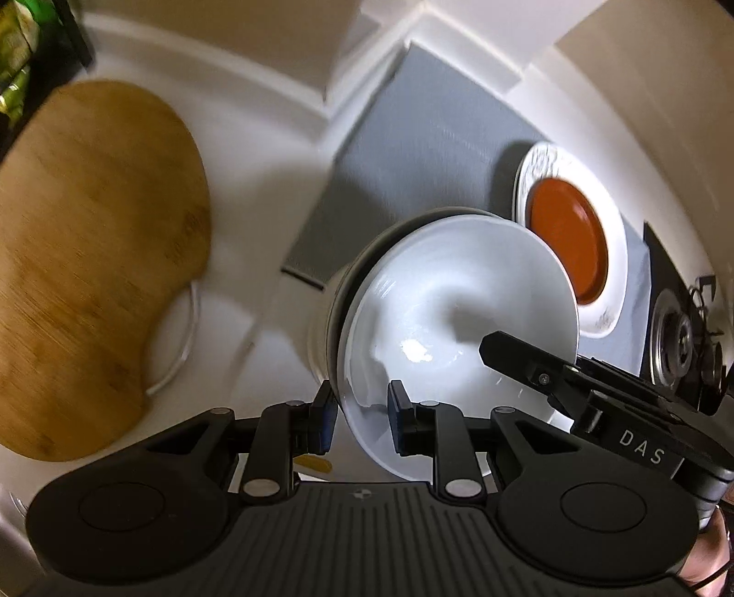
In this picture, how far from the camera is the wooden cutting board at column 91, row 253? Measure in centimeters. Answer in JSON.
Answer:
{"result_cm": 20.9}
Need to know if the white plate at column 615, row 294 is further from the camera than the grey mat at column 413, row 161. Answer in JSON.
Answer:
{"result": true}
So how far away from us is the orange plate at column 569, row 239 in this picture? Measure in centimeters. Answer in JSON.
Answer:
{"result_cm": 35.5}
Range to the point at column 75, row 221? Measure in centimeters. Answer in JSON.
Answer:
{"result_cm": 20.3}
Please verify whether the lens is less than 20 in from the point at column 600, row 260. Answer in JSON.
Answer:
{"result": true}
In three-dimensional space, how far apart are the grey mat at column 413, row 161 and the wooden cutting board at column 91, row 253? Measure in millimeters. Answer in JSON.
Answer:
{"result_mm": 298}
